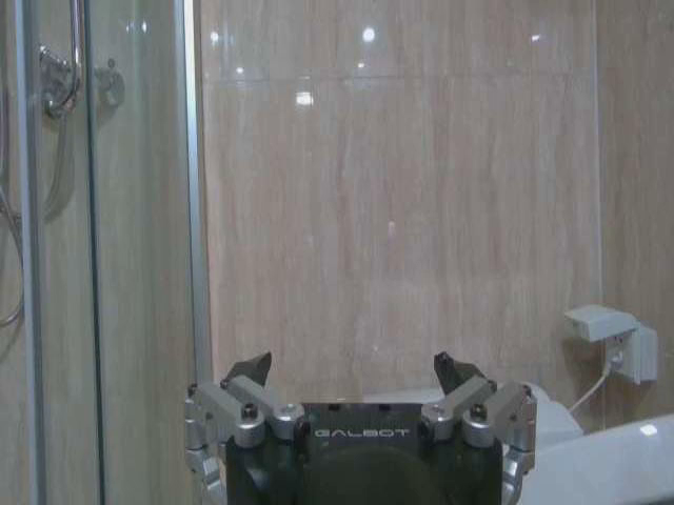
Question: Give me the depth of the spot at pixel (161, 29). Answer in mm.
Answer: Its depth is about 813 mm.

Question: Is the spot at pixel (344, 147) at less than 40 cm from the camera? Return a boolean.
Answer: false

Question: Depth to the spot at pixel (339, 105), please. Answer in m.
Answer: Its depth is about 0.931 m.

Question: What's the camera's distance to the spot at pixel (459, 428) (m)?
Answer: The spot at pixel (459, 428) sits about 0.149 m away.

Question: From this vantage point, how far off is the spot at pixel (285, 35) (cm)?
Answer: Depth: 94.1 cm.

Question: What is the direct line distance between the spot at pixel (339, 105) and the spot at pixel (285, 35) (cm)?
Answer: 21.1 cm or so.

